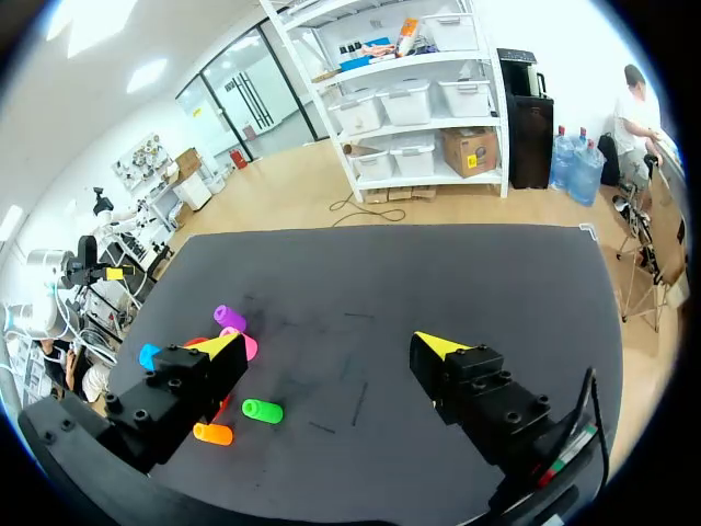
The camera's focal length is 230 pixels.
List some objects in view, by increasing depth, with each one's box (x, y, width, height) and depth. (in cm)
1. orange plastic cup: [193, 423, 40, 23]; 22.1 cm
2. green plastic cup: [242, 399, 42, 25]; 22.7 cm
3. purple plastic cup: [214, 305, 32, 27]; 34.0 cm
4. white storage bin: [438, 80, 53, 37]; 92.2 cm
5. white storage bin: [377, 79, 53, 46]; 103.1 cm
6. white metal shelf: [338, 112, 163, 30]; 108.8 cm
7. cardboard box: [441, 128, 56, 50]; 117.0 cm
8. white storage bin: [329, 89, 52, 46]; 118.1 cm
9. white storage bin: [390, 133, 45, 45]; 133.5 cm
10. white metal shelf: [356, 159, 146, 31]; 140.8 cm
11. white storage bin: [350, 140, 44, 41]; 151.5 cm
12. cardboard box: [412, 185, 25, 16]; 153.0 cm
13. cardboard box: [388, 186, 24, 15]; 163.0 cm
14. cardboard box: [365, 188, 23, 16]; 172.7 cm
15. cardboard box: [175, 148, 27, 31]; 298.1 cm

